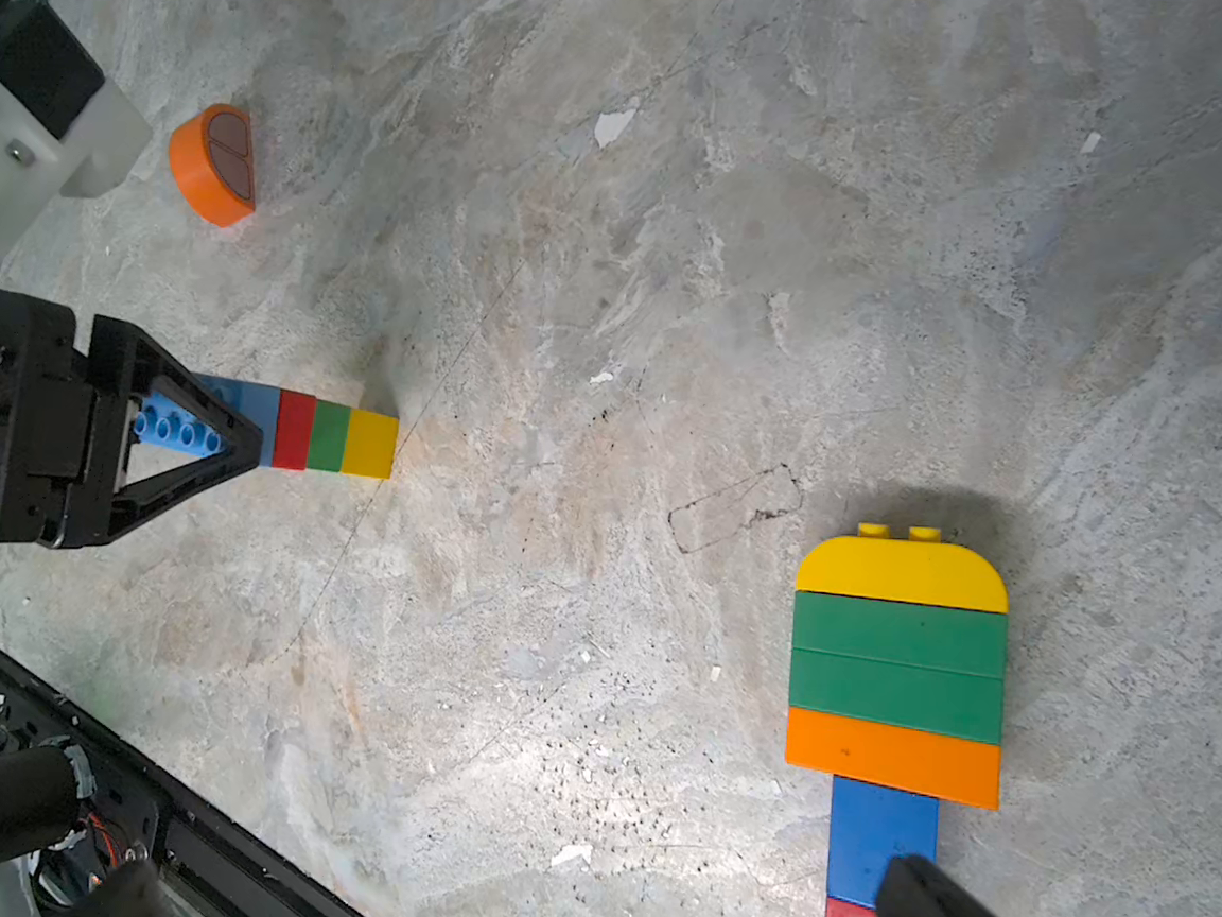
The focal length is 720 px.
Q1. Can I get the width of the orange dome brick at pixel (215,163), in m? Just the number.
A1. 0.049

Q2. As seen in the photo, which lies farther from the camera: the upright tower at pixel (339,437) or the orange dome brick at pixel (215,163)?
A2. orange dome brick

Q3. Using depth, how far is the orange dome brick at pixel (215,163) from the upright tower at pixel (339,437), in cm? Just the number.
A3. 20.8

